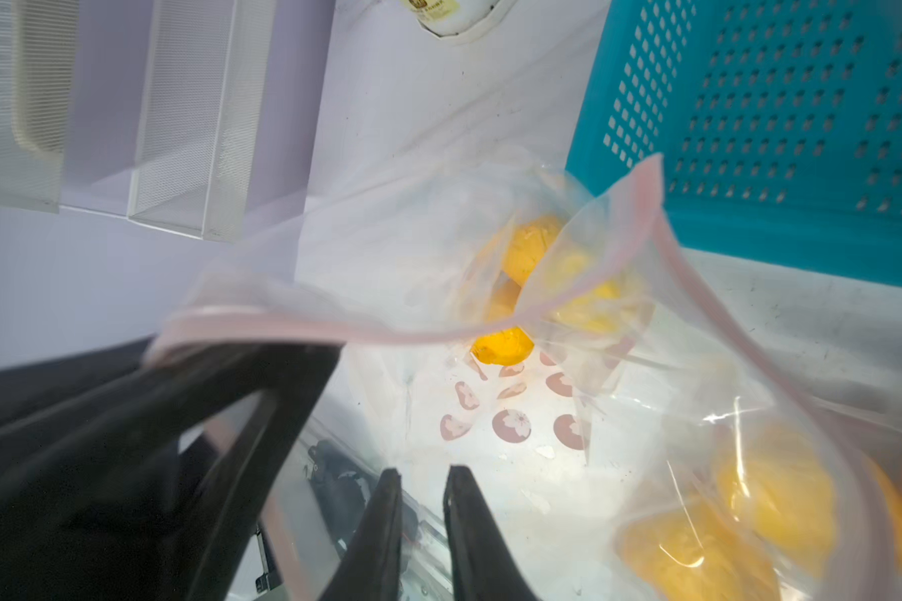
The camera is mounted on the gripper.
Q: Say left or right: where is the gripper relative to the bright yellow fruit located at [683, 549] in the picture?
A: Left.
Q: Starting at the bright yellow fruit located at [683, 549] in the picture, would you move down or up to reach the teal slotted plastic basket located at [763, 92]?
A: Up.
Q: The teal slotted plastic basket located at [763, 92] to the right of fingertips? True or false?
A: True.
